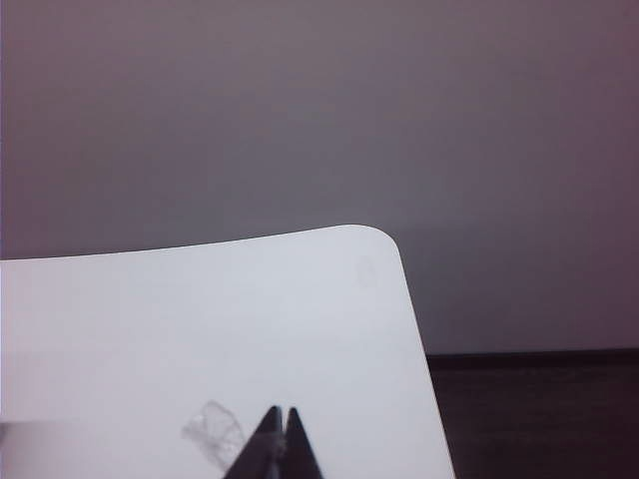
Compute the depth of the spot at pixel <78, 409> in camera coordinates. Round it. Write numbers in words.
Thirty-three centimetres.

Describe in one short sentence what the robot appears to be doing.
The gripper seems to be reaching toward a small, clear, crumpled-looking item.

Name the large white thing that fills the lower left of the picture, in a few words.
A white tabletop with a rounded corner

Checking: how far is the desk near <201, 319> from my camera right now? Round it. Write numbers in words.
Forty centimetres.

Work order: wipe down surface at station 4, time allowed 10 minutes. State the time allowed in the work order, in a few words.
10 minutes

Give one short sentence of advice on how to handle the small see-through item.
Pinch it gently, since it looks light and thin and may be easily crushed.

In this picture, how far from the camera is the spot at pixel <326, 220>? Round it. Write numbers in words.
Eighty-five centimetres.

